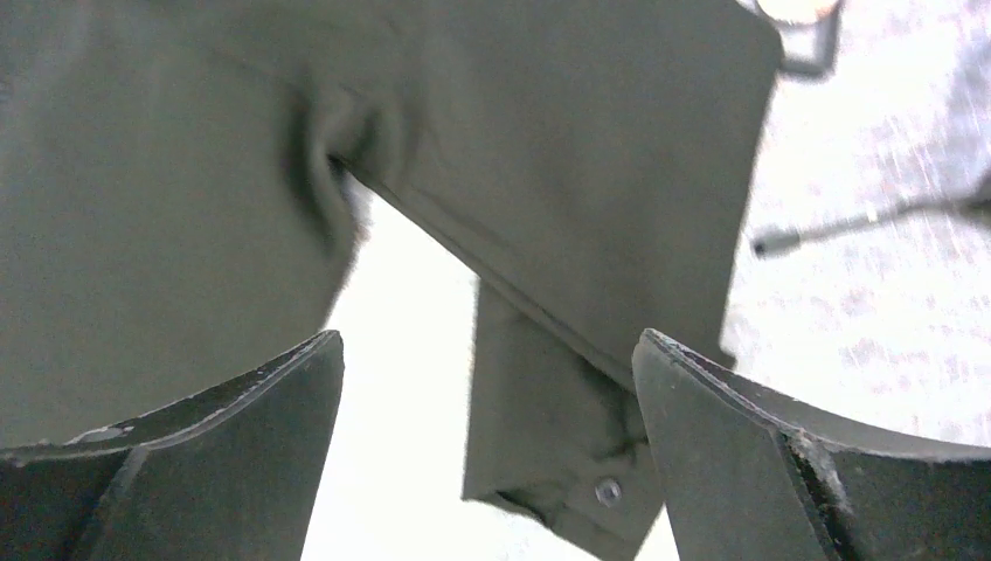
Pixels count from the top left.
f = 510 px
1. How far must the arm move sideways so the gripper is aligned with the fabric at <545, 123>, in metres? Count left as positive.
-0.032
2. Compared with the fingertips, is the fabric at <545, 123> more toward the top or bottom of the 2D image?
top
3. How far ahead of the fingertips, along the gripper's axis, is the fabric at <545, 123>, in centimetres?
17.6
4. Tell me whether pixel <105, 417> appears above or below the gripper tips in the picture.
below
